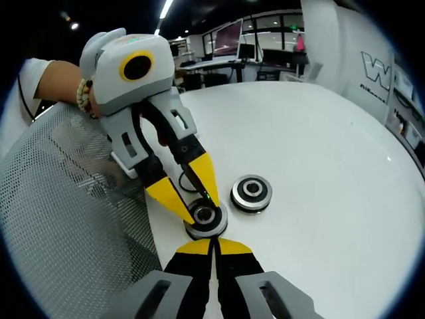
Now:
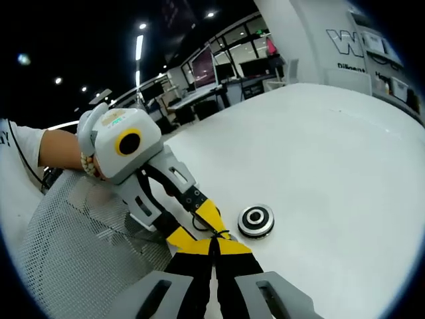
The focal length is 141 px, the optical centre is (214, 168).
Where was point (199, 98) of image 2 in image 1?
[215, 66]
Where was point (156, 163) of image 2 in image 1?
[158, 101]
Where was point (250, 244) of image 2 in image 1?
[240, 218]
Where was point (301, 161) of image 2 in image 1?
[307, 150]
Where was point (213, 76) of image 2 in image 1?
[235, 49]
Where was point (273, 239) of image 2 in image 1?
[265, 219]
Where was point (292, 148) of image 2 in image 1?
[299, 136]
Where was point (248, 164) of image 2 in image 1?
[252, 136]
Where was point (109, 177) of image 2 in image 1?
[101, 103]
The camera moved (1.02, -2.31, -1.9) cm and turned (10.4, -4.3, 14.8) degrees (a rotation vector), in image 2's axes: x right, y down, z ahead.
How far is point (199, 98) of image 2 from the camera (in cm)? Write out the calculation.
Same point in image 1: (215, 66)
Lens distortion: too large to triangulate
Depth ≈ 65.1 cm
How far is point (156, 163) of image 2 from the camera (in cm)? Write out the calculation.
Same point in image 1: (158, 101)
Lens distortion: too large to triangulate
Depth ≈ 15.5 cm
